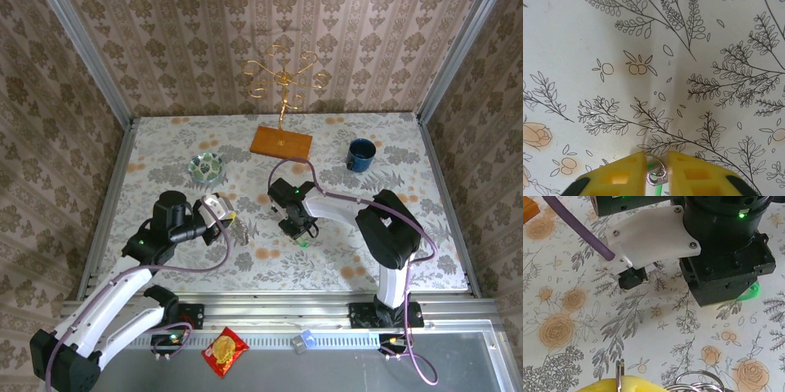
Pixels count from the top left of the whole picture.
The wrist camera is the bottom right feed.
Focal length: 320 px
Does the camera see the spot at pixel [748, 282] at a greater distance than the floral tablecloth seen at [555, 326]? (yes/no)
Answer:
No
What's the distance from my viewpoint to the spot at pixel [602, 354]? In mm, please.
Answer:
319
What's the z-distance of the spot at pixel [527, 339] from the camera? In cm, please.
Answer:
33.4
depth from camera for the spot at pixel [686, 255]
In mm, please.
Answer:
247
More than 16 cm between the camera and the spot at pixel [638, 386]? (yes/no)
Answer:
No
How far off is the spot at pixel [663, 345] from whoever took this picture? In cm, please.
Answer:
32.0
